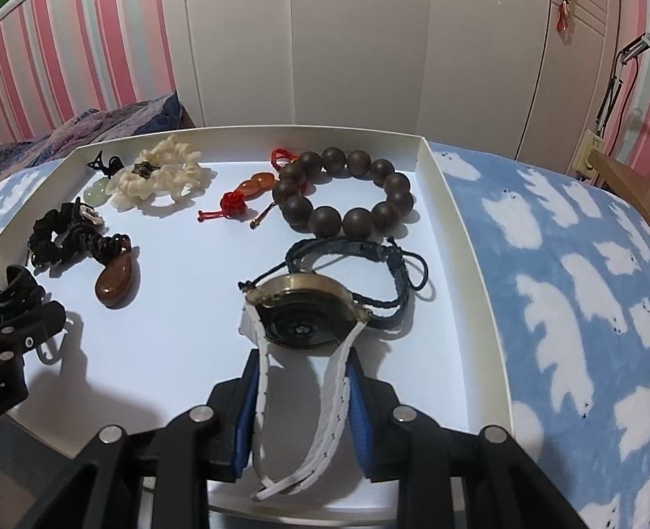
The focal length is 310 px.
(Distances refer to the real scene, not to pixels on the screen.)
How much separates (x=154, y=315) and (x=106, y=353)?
0.036m

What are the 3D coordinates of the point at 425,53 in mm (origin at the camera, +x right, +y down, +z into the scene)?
(314, -635, 736)

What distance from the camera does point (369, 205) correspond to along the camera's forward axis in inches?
8.31

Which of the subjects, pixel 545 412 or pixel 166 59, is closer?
pixel 545 412

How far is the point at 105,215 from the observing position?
7.85 inches

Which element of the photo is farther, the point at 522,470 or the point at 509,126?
the point at 509,126

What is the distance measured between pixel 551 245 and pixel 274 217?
215mm

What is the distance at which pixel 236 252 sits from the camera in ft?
0.581

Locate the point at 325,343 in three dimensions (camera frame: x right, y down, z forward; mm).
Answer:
(0, 35, 133)

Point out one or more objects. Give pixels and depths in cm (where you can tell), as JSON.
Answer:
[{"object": "round brass-cased watch", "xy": [300, 322], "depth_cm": 11.8}, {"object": "dark braided bracelet", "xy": [351, 247]}]

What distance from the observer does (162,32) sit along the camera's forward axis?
1064 millimetres

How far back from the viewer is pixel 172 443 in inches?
2.28

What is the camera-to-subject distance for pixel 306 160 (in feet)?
0.703

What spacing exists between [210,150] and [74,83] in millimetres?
1959

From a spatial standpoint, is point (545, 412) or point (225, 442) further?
point (545, 412)

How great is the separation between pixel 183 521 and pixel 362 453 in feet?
0.160

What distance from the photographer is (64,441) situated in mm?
92

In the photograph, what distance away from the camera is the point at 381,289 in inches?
6.50
